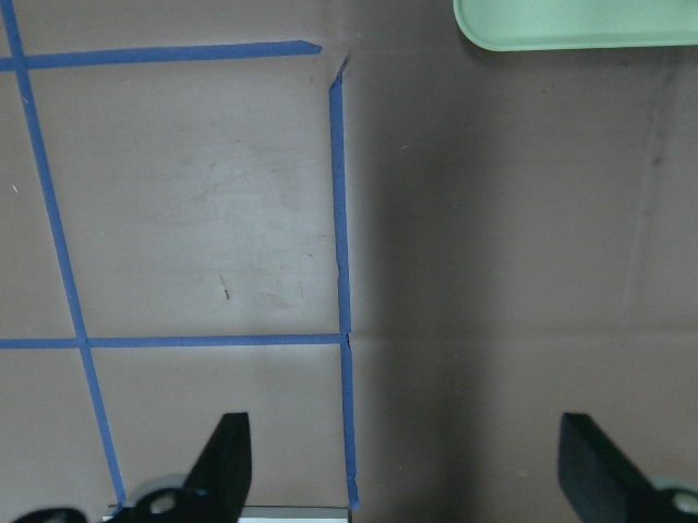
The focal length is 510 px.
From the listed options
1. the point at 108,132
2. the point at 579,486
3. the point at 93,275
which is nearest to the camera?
the point at 579,486

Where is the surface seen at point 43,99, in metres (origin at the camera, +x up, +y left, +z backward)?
(0.126, 0.237, -0.387)

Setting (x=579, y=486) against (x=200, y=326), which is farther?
(x=200, y=326)

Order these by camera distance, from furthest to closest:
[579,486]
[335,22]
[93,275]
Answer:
[93,275], [335,22], [579,486]

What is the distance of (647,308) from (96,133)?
46.8cm

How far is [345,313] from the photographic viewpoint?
43.5 cm

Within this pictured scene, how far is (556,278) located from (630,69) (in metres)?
0.165

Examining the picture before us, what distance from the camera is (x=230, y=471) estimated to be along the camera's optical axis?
0.126m

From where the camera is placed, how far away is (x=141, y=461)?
19.51 inches

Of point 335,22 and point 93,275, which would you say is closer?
point 335,22

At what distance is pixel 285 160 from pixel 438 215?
12.9 cm

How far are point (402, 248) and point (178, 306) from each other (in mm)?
201

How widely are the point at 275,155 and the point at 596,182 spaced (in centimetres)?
24.9

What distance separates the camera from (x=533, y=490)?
48.6 cm

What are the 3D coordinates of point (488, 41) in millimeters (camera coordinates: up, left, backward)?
(156, -96, -357)

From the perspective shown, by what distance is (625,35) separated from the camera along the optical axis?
1.161 feet

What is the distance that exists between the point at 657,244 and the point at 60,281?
0.497m

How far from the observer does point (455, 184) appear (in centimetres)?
39.6

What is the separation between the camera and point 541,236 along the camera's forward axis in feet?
1.331

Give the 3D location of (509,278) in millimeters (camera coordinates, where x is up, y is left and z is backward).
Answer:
(-12, -131, -418)

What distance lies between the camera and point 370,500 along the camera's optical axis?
0.498 m

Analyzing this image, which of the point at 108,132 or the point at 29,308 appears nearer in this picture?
the point at 108,132

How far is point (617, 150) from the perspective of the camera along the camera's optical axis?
1.253 feet
